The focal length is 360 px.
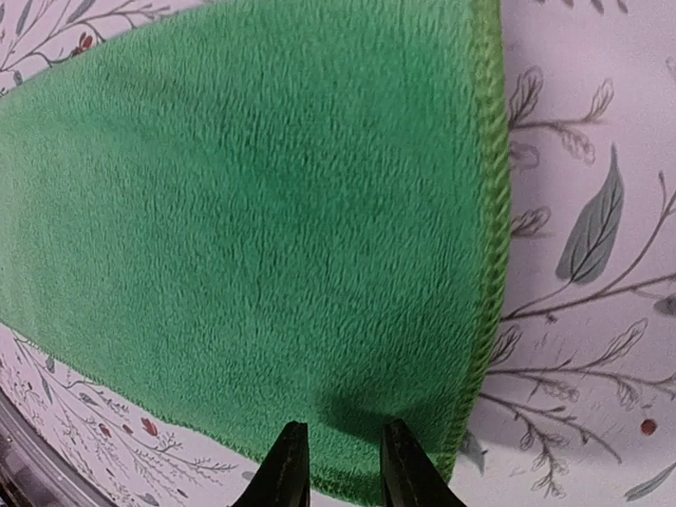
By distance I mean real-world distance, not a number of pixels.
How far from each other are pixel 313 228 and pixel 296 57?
44 mm

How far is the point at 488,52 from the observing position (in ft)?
0.22

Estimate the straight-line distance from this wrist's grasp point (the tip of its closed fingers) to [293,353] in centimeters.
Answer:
2.8

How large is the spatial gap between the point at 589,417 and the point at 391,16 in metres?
0.12

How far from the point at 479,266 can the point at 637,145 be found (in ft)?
0.17

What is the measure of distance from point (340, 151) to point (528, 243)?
0.05 metres

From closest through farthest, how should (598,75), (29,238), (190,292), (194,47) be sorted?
(598,75), (194,47), (190,292), (29,238)

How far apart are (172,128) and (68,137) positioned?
0.213ft

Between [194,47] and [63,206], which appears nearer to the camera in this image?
[194,47]

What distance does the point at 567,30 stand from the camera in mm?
64

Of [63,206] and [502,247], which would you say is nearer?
[502,247]

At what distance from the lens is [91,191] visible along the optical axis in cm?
11.5

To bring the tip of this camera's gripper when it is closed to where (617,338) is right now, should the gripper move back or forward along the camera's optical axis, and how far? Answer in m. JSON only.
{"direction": "back", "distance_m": 0.018}

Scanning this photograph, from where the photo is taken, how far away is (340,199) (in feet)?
0.28

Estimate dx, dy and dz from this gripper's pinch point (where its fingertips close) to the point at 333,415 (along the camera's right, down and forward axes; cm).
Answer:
(-0.3, -0.1, 1.1)

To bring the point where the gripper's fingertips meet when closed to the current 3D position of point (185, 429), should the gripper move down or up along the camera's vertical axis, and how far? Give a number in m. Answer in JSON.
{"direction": "down", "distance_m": 0.027}

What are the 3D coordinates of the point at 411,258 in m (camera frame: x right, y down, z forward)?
(0.017, 0.002, 0.085)

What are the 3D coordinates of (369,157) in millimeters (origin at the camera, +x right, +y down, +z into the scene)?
(7, -22, 82)

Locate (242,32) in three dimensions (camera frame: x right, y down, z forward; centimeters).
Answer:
(-2.6, -5.8, 8.1)

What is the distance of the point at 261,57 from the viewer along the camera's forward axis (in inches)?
3.24

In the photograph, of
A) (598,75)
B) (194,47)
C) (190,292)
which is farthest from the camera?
(190,292)

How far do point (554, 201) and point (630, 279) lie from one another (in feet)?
0.10

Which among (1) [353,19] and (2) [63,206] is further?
(2) [63,206]

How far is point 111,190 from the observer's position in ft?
0.36

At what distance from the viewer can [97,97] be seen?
0.10 metres

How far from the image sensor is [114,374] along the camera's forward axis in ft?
0.46

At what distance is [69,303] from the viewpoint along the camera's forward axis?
5.49 inches
